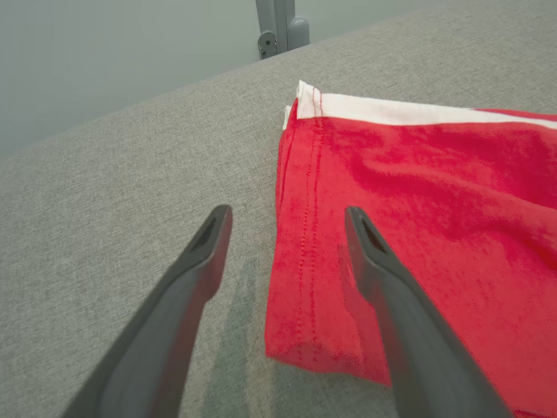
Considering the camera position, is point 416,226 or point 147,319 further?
point 416,226

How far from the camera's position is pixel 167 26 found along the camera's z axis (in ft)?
1.391

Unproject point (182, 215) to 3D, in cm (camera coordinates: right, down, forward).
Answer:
(-5.8, 0.4, 16.9)

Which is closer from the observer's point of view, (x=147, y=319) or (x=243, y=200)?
(x=147, y=319)

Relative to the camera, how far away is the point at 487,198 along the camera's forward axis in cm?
15.5

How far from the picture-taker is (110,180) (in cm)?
19.2

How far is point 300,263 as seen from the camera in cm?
14.5

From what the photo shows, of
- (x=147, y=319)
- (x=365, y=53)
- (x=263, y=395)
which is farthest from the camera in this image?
(x=365, y=53)

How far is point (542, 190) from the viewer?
0.529 ft

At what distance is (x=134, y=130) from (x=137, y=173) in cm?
5.0

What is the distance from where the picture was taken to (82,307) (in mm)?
146

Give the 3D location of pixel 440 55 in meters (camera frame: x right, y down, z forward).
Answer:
(0.139, -0.133, 0.236)

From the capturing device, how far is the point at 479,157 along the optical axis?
0.578 ft

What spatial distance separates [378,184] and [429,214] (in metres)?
0.033

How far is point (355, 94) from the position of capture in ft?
0.704

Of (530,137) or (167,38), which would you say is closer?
(530,137)

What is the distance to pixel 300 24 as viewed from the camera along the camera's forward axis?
49.7 centimetres

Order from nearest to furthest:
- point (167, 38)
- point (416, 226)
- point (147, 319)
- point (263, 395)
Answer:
point (147, 319) < point (263, 395) < point (416, 226) < point (167, 38)

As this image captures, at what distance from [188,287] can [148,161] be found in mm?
154

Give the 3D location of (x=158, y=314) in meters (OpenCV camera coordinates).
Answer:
(-0.027, 0.024, 0.065)

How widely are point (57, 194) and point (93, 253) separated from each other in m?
0.065

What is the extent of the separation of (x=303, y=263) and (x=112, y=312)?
0.101m

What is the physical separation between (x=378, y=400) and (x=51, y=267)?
18.3 centimetres
